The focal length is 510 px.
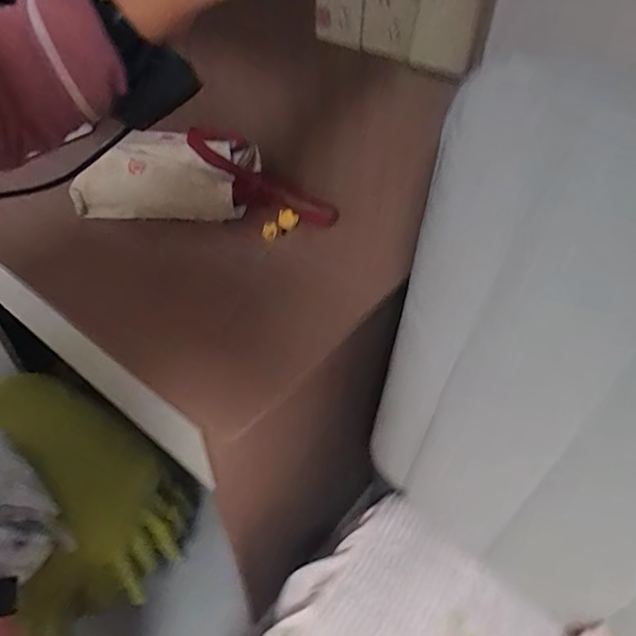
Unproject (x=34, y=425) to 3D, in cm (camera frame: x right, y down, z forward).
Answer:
(-67.6, 25.6, 121.5)

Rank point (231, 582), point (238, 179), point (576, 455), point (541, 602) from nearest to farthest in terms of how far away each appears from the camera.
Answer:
1. point (576, 455)
2. point (541, 602)
3. point (238, 179)
4. point (231, 582)

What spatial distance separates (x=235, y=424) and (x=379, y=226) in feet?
1.306

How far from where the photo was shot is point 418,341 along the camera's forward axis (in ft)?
2.195

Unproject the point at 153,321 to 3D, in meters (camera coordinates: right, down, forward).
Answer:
(-0.242, 0.006, 0.750)

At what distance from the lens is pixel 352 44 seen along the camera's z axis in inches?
29.37

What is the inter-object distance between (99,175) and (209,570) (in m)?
0.978

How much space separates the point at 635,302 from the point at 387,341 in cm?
38.9

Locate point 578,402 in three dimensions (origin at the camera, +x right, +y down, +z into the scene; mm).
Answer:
(296, 96, 578)

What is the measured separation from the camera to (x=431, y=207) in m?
0.594

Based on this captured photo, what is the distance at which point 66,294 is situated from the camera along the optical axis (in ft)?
2.546

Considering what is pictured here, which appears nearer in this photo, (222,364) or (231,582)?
(222,364)

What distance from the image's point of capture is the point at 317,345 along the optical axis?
0.698 meters

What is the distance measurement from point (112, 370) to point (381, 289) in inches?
15.75

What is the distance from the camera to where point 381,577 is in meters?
0.776

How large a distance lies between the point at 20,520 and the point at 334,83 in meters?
0.839

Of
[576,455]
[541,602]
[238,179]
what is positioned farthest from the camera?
[238,179]

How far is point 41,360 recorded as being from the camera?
115.4cm

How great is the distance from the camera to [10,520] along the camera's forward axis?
30.51 inches

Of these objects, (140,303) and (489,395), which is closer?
(489,395)

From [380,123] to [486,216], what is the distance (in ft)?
1.029

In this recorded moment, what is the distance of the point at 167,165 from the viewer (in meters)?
0.872
